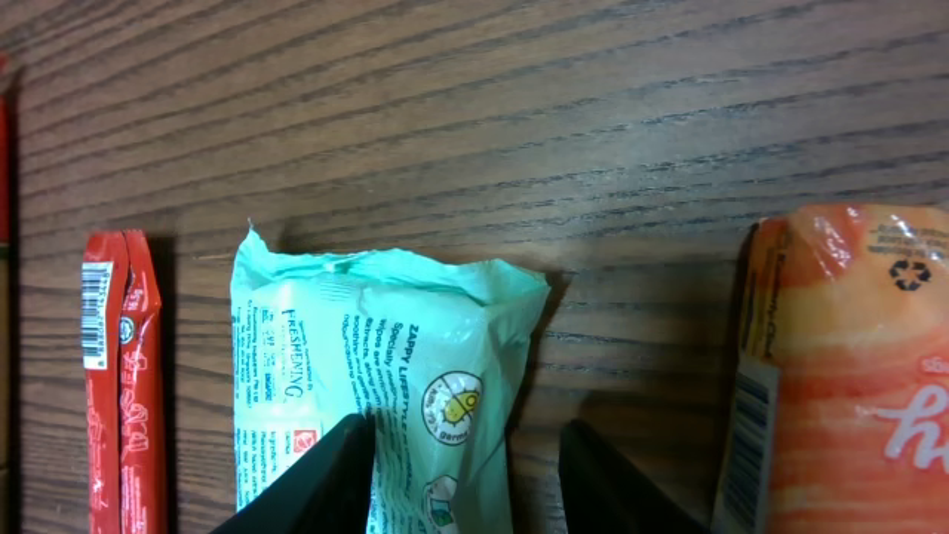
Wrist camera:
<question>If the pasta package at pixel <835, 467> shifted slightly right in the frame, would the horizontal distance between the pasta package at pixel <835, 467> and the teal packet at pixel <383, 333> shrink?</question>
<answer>no</answer>
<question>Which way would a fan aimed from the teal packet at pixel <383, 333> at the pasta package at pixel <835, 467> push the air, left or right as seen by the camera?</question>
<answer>right</answer>
